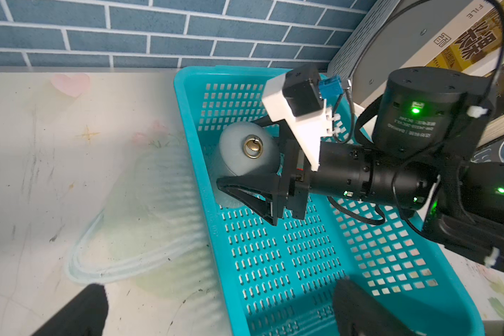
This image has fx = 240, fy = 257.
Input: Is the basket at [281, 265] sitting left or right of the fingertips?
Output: right
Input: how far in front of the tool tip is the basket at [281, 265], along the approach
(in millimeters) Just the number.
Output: 155
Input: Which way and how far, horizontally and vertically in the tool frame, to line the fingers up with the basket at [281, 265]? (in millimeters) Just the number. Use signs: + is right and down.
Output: [81, 182]
